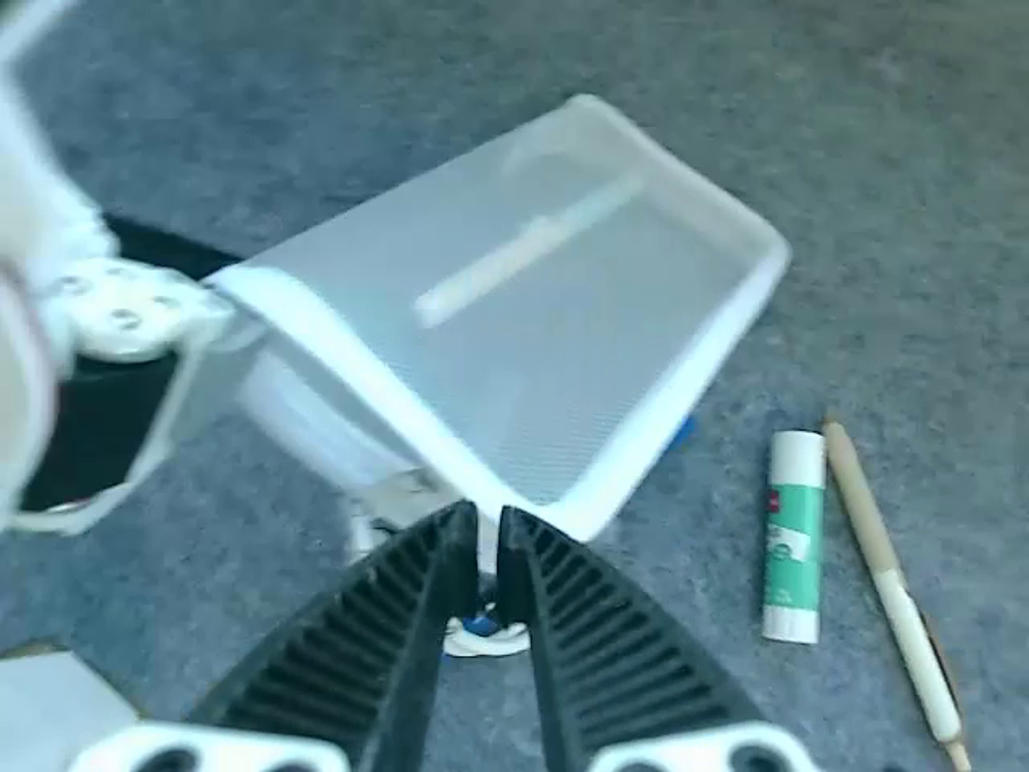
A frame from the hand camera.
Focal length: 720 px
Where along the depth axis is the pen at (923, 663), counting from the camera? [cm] 27.4 centimetres
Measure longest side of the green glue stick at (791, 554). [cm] 7.9 centimetres
